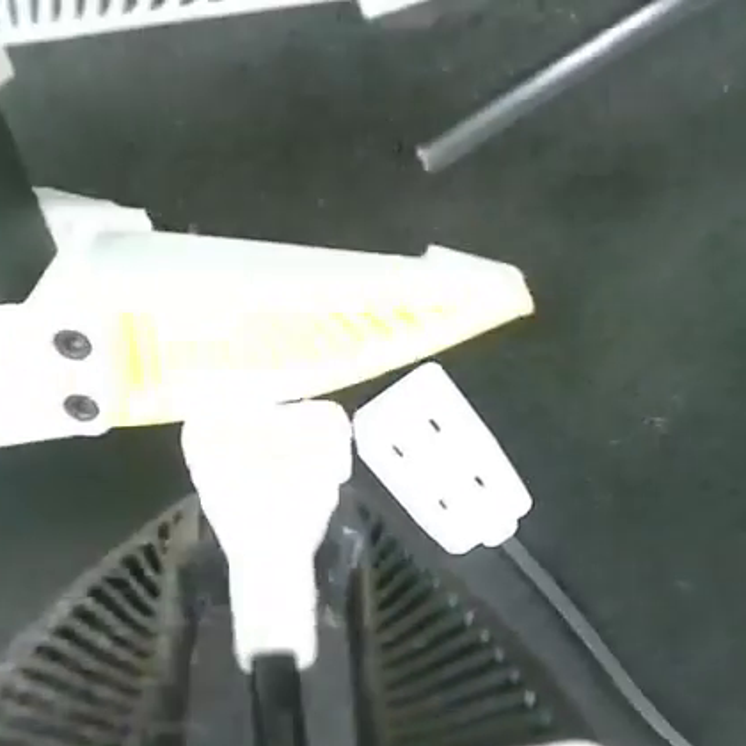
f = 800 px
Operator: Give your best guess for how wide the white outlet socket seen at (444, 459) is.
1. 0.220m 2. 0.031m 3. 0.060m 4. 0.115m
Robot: 2. 0.031m
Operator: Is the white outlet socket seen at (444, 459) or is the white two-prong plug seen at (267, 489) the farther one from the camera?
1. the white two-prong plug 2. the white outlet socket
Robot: 2. the white outlet socket
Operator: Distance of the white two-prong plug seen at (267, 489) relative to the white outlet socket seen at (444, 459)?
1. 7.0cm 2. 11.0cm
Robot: 2. 11.0cm
